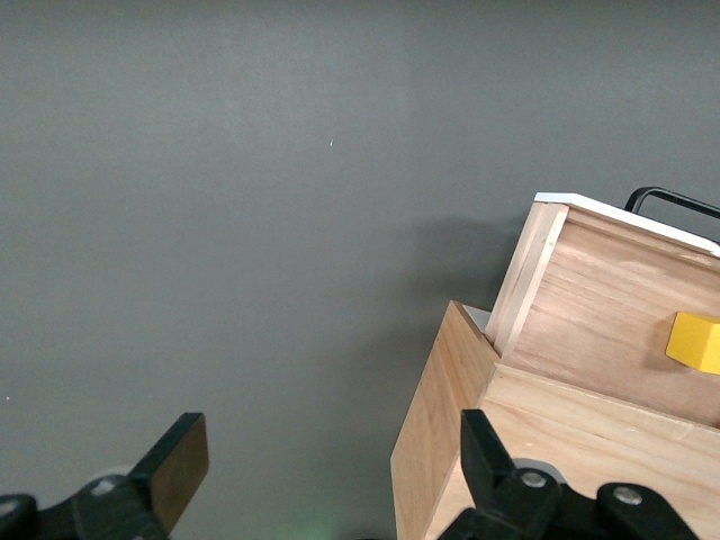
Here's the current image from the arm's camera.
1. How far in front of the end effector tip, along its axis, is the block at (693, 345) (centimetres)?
approx. 27.4 cm
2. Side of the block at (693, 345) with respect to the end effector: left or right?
right
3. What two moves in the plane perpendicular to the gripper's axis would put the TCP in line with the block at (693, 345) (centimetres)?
34.6 cm to the right and 3.4 cm down
